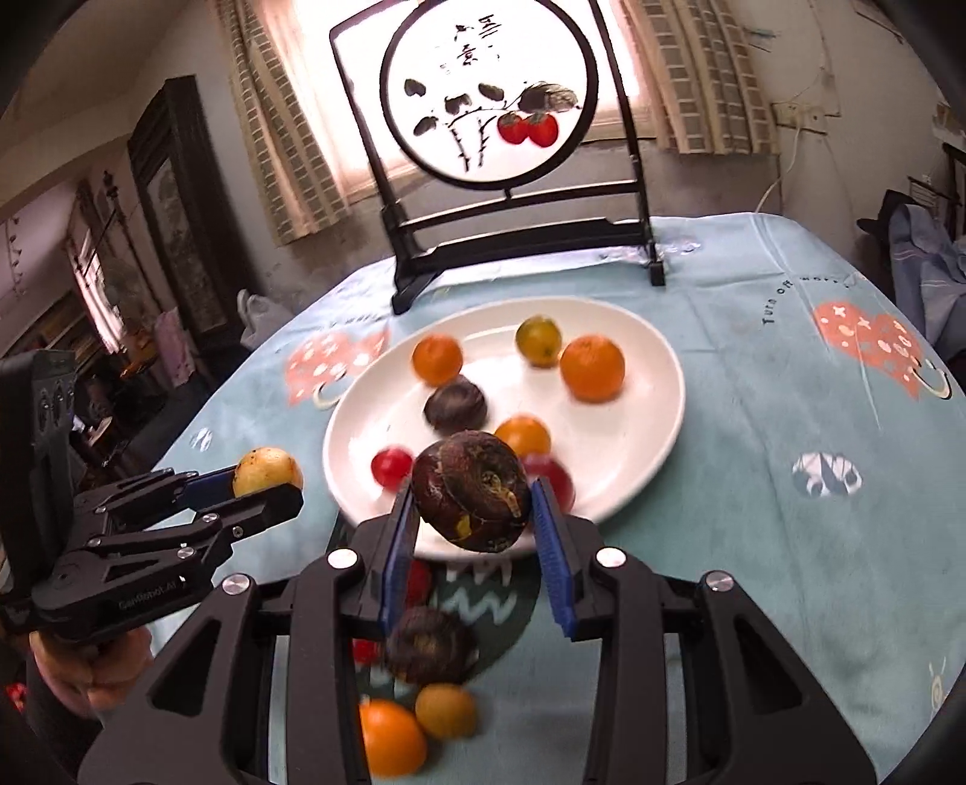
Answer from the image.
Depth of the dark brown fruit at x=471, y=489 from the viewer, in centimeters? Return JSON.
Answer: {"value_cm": 10.8}
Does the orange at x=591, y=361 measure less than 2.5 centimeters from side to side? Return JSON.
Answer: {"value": false}
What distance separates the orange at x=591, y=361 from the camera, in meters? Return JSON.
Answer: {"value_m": 0.236}
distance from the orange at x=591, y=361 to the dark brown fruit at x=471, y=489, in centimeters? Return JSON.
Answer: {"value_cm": 15.7}
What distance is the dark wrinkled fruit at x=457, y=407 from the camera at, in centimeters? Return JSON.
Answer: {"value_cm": 25.3}
